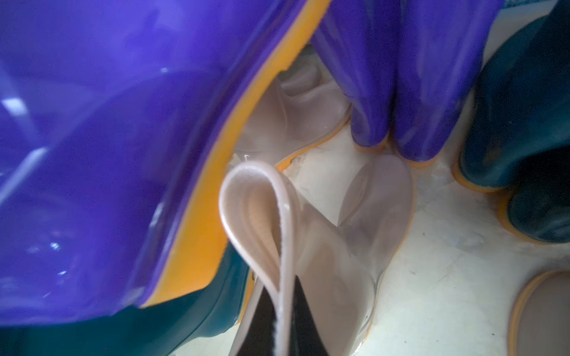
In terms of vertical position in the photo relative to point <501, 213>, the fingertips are further down.
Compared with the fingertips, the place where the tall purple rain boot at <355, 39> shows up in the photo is higher.
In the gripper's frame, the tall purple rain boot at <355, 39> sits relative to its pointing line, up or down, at 11 cm up.
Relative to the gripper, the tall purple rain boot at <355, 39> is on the right.
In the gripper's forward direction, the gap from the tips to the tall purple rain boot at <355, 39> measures 12 cm.
